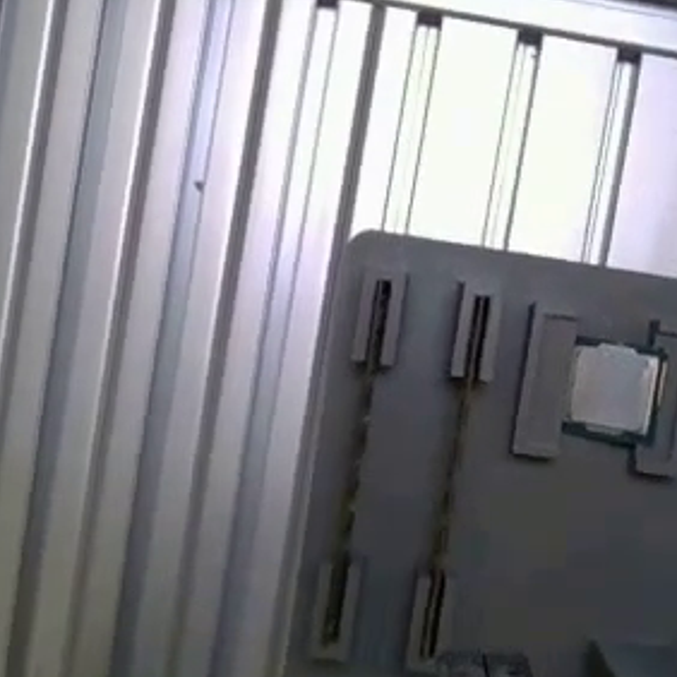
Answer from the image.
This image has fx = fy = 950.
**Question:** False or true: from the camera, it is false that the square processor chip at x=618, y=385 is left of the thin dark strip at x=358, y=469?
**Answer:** True

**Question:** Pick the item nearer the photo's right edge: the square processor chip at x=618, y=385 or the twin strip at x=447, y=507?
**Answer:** The square processor chip

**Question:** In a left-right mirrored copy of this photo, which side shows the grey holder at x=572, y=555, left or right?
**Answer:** Left

